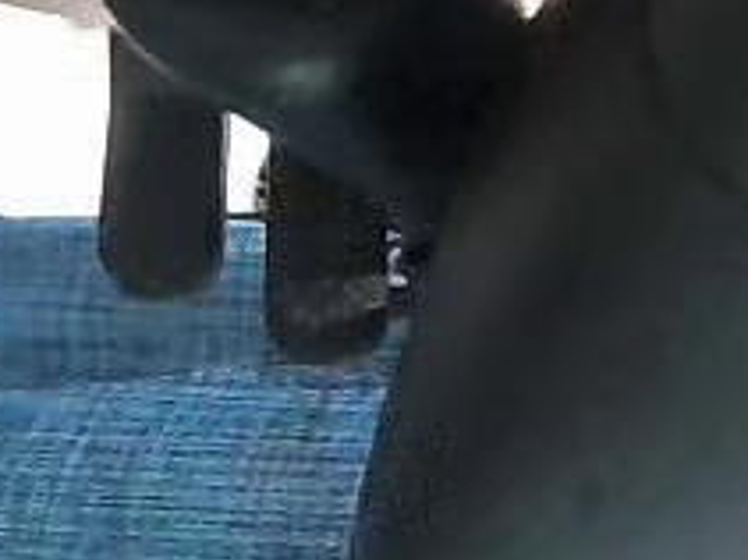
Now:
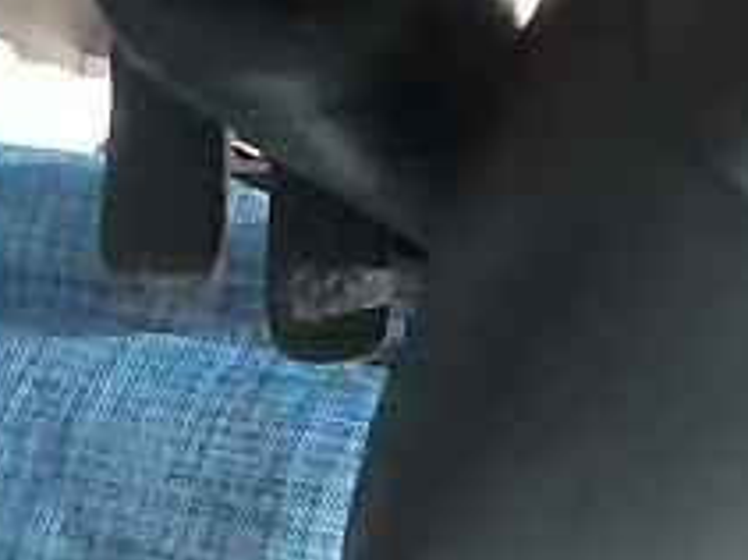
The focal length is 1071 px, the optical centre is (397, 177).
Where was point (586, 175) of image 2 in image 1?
on the gripper
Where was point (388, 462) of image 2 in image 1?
on the gripper
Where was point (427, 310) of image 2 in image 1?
on the gripper
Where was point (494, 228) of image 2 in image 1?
on the gripper
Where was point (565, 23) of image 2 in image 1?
on the gripper
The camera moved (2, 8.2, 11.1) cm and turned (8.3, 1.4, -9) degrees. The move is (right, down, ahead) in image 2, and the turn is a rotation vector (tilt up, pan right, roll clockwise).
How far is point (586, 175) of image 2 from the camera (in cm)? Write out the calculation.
In image 1: it moves with the camera, so can't triangulate
Depth: about 6.0 cm
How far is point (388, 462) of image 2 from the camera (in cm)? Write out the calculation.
In image 1: it moves with the camera, so can't triangulate
Depth: about 8.4 cm
